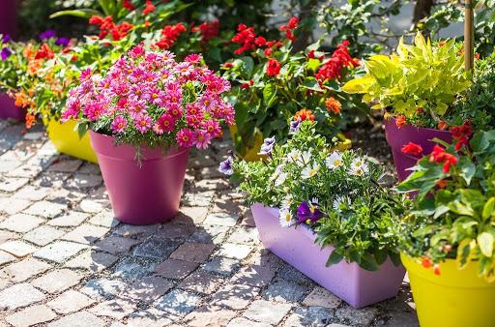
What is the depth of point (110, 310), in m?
3.252
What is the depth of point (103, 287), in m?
3.402
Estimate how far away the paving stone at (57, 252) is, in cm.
372.1
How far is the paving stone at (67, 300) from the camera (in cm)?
330.1
